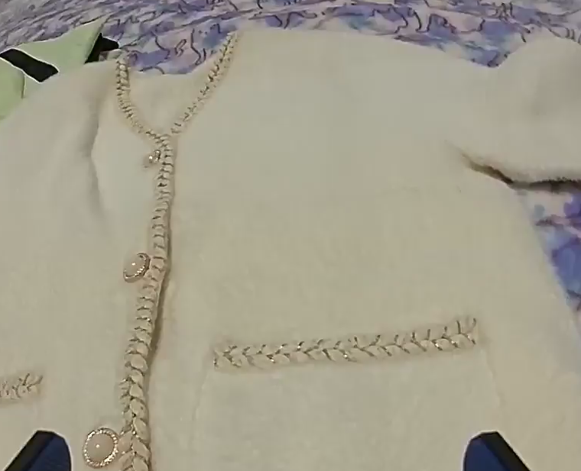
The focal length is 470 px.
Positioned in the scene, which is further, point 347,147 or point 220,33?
point 220,33

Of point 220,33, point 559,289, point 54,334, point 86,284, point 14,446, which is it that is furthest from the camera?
point 220,33

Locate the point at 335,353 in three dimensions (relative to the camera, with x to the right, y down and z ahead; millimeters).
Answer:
(23, 60, 234)

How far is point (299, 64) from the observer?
452 mm

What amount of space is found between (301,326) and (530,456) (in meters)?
0.140

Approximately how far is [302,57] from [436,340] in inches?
13.09

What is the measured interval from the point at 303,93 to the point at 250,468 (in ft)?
1.061

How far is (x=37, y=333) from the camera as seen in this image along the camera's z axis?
0.926 feet

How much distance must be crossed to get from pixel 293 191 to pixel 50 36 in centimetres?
64.9

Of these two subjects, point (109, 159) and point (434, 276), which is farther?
point (109, 159)

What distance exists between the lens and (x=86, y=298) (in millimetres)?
299

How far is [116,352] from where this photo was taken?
249 millimetres

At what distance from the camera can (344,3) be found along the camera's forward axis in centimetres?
55.6

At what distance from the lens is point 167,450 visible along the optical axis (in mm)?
204

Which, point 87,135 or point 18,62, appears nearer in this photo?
point 87,135

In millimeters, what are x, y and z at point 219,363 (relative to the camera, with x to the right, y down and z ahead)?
(-37, 67, 239)

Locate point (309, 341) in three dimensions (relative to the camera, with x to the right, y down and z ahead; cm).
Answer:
(1.0, 5.6, 24.3)

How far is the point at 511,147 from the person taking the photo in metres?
0.322

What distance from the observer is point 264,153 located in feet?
1.214

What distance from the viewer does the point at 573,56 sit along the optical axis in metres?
0.363

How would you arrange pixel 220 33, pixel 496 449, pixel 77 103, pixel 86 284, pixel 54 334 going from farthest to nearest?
pixel 220 33, pixel 77 103, pixel 86 284, pixel 54 334, pixel 496 449

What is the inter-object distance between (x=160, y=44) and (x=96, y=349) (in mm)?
454

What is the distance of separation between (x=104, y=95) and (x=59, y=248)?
0.761 ft
